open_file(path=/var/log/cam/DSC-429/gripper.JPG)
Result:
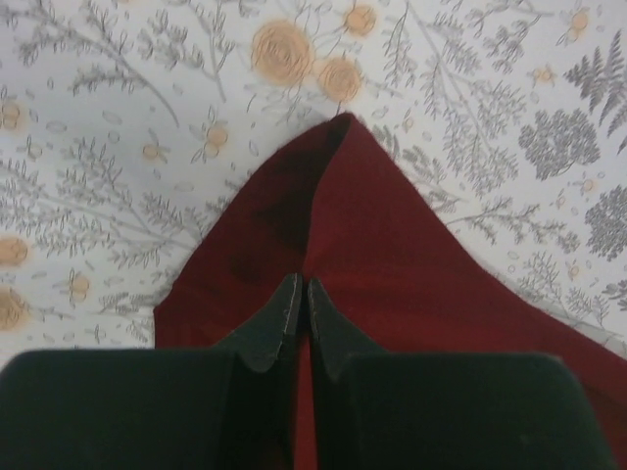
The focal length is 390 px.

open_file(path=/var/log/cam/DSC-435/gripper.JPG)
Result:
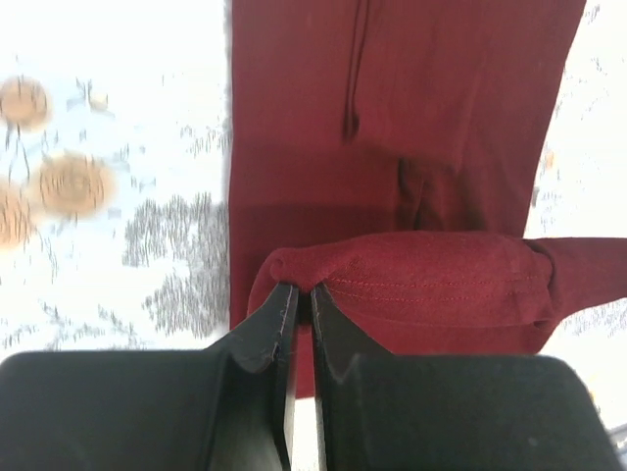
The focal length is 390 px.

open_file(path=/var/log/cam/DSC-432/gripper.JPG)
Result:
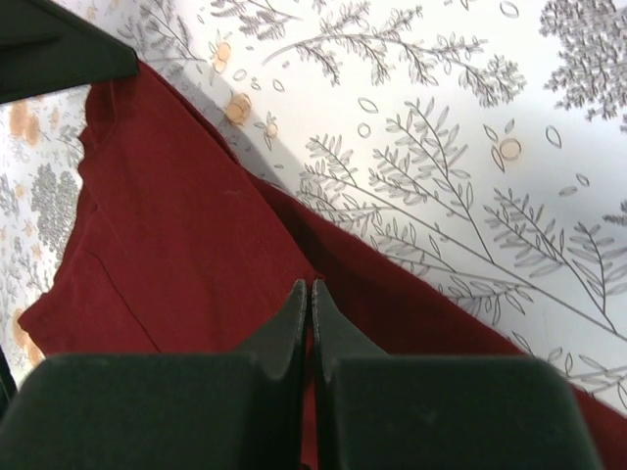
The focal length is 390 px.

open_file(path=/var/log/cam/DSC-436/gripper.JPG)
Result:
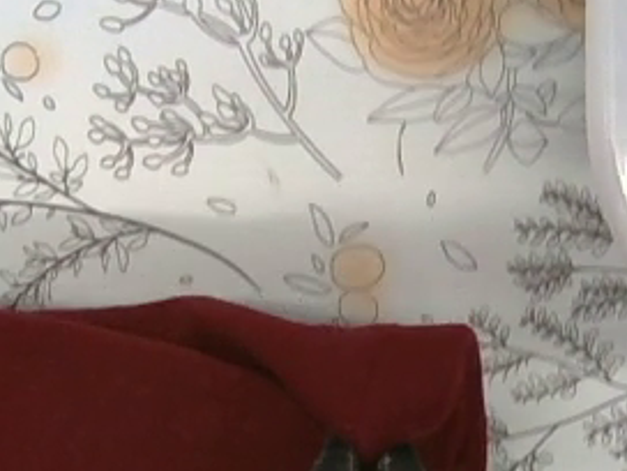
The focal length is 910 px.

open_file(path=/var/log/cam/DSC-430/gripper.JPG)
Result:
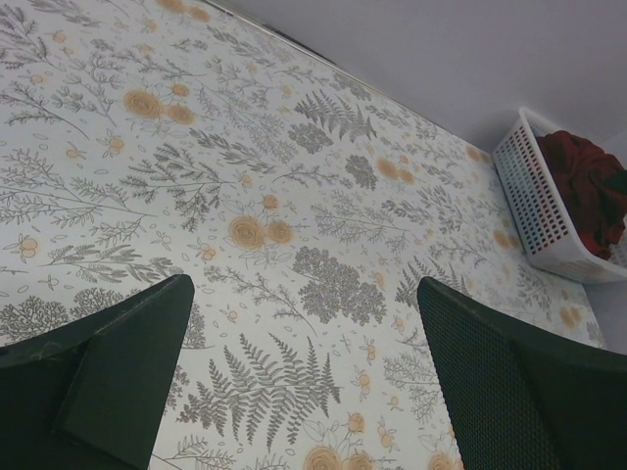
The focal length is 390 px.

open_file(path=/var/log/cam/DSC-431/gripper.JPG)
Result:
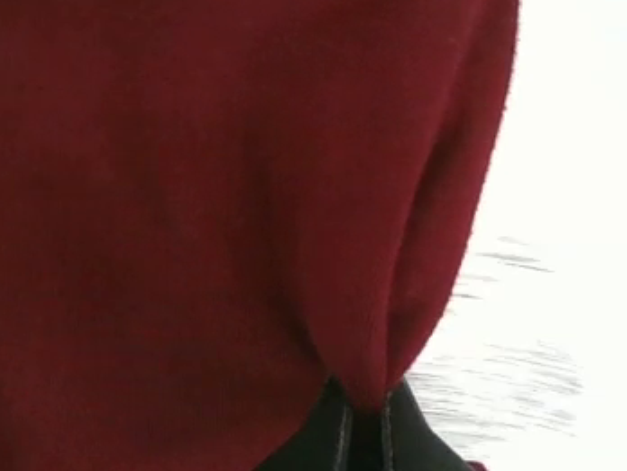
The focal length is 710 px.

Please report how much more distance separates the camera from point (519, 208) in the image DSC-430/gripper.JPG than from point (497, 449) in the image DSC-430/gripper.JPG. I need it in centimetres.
That's about 64.0 cm.
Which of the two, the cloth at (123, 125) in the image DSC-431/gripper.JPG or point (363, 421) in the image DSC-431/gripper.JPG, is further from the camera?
That would be the cloth at (123, 125) in the image DSC-431/gripper.JPG.
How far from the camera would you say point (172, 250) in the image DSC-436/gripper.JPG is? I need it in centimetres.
Somewhere near 22.1 cm.
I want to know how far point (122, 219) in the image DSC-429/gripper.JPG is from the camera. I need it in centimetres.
About 24.3 cm.
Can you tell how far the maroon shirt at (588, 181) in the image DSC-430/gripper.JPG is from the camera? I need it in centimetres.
The maroon shirt at (588, 181) in the image DSC-430/gripper.JPG sits about 67.2 cm away.
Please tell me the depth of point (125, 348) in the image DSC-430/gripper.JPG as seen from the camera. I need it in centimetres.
Maybe 9.7 cm.
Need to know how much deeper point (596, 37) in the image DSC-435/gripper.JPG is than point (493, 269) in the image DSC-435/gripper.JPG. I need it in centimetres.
8.2 cm more distance.
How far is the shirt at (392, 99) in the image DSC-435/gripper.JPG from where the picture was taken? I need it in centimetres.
It's 21.4 cm away.
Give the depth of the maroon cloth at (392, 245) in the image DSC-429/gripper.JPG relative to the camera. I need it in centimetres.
About 26.0 cm.
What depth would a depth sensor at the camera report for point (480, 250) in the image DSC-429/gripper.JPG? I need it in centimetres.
Approximately 29.8 cm.
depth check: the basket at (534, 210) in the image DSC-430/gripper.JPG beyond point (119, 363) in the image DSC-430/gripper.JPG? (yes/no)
yes
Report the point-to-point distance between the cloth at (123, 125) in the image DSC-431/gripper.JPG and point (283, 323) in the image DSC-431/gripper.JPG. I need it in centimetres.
They're about 5.3 cm apart.
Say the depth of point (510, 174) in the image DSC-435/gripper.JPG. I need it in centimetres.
About 27.2 cm.
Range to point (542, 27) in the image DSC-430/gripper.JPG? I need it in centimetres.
63.5 cm, roughly.
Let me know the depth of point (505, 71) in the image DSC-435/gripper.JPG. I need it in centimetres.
That's 23.9 cm.
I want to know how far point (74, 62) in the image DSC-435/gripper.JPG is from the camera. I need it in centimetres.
16.4 cm or so.
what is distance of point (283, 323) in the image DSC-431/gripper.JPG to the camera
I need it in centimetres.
That's 15.7 cm.
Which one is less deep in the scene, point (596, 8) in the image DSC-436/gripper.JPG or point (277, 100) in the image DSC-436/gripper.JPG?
Point (596, 8) in the image DSC-436/gripper.JPG is nearer.
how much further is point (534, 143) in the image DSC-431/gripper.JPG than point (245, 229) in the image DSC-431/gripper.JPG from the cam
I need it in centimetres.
Roughly 2.6 cm.
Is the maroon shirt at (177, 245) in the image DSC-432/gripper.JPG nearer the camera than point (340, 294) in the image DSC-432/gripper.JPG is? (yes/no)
no
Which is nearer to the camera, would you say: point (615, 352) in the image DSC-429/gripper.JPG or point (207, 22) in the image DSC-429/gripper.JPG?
Looks like point (207, 22) in the image DSC-429/gripper.JPG.
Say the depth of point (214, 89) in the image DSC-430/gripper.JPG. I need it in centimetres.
Close to 48.4 cm.
